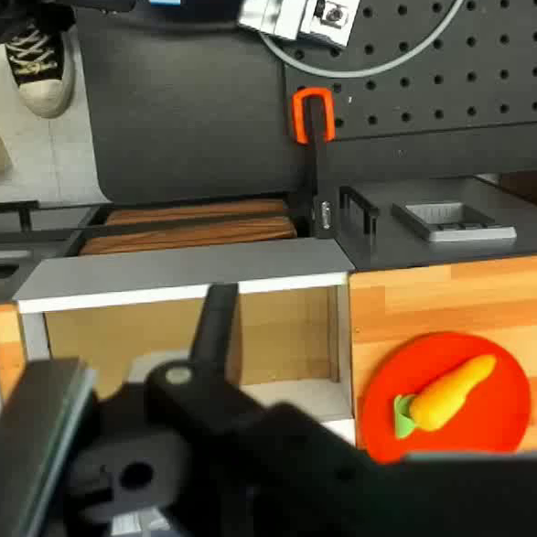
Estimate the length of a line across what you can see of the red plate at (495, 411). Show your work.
Physical span: about 19.5 cm
Edges: (357, 401), (530, 387)
Apparent span = sqrt((530 - 357)^2 + (401 - 387)^2) = 174 px
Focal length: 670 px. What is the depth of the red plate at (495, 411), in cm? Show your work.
Distance from the camera = focal length * physical span / apparent span = 670 * 19.5 / 174 = 75.1 cm
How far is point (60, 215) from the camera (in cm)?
116.0
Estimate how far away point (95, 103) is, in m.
0.586
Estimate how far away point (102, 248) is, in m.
0.905
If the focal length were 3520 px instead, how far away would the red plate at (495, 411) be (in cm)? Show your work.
Distance from the camera = focal length * physical span / apparent span = 3520 * 19.5 / 174 = 394.5 cm
